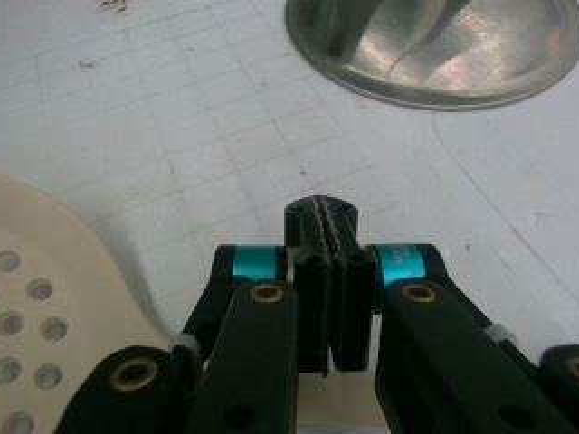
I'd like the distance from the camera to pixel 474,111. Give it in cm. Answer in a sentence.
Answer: Pixel 474,111 is at a depth of 16.8 centimeters.
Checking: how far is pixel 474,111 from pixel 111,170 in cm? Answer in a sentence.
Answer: Measured in 3D, the distance from pixel 474,111 to pixel 111,170 is 15.3 centimeters.
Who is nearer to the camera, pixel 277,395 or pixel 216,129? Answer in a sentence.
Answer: Looking at pixel 277,395 and pixel 216,129, the camera sits closer to pixel 277,395.
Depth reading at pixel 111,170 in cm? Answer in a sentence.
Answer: The depth of pixel 111,170 is 15.8 centimeters.
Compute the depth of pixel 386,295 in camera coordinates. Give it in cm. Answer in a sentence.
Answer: As far as I can tell, pixel 386,295 is 6.7 centimeters from the camera.
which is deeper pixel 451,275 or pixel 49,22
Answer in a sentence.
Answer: Between pixel 451,275 and pixel 49,22, the object deeper in the scene is pixel 49,22.
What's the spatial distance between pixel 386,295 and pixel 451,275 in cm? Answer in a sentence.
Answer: Taking depth into account, pixel 386,295 and pixel 451,275 are 7.2 centimeters apart.
